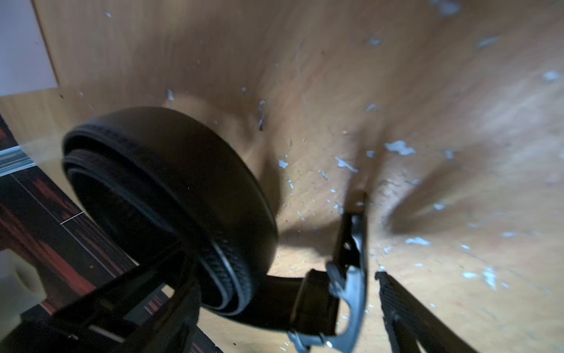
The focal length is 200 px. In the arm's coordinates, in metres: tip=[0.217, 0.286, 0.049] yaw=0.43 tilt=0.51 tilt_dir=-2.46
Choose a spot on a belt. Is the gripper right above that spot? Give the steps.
Belt: pixel (183, 171)
Spot straight below the gripper: (317, 223)
Error right in the picture ~ -0.040 m
Error up in the picture ~ 0.055 m
Picture right, in the arm's axes = (cos(yaw), sin(yaw)) = (cos(0.43), sin(0.43)) = (0.909, 0.417)
Picture up, in the arm's axes = (-sin(yaw), cos(yaw)) = (-0.417, 0.909)
Move = error right * picture right + error up * picture up = -0.040 * (0.909, 0.417) + 0.055 * (-0.417, 0.909) = (-0.059, 0.033) m
Target = tip + move = (0.217, 0.286) + (-0.059, 0.033) = (0.158, 0.319) m
Distance to move = sqrt((-0.059)**2 + 0.033**2) = 0.068 m
Lined up (within 0.02 m)? 0.068 >= 0.02, so no
